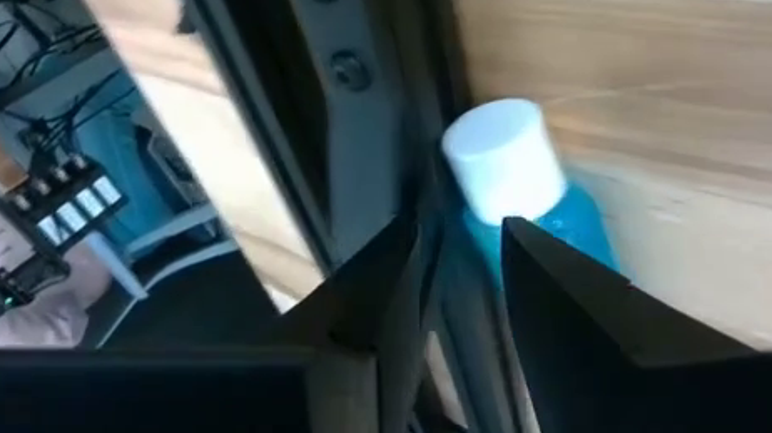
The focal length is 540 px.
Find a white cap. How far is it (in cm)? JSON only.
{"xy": [497, 139], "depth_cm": 11.1}
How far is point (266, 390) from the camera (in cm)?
3.6
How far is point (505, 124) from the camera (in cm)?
11.3
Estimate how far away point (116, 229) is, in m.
1.422
